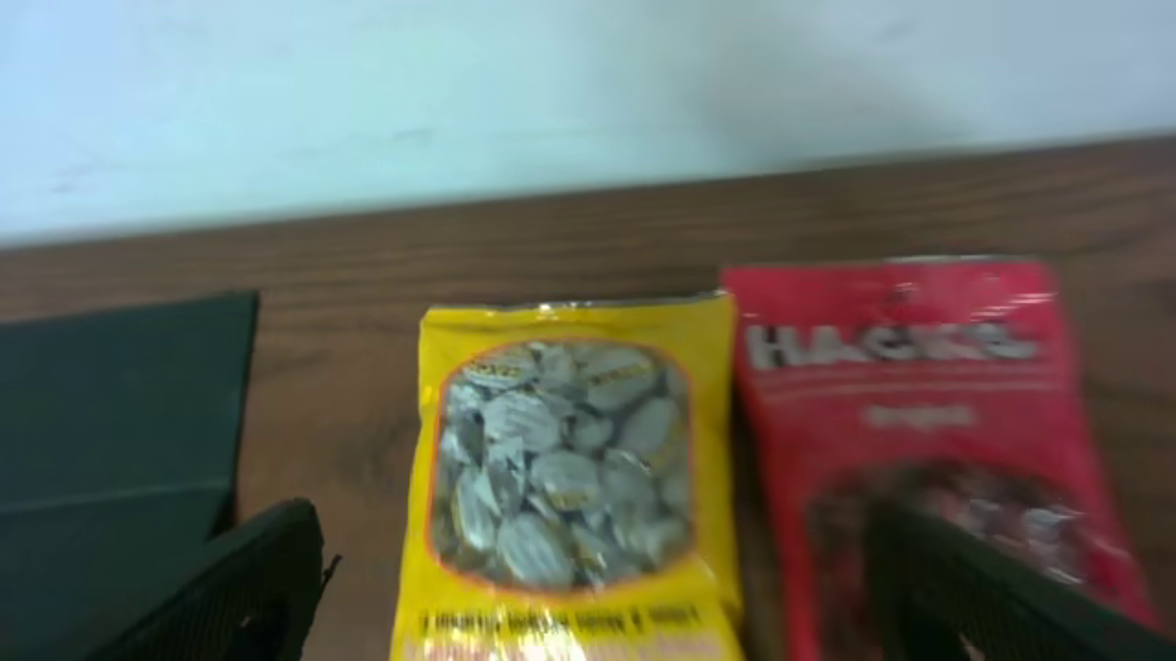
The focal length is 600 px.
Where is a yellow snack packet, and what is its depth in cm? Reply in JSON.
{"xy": [570, 480], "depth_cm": 17.8}
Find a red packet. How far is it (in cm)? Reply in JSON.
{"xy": [919, 441], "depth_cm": 17.3}
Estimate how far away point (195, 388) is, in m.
0.226
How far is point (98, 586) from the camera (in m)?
0.194
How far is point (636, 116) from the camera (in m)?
0.242
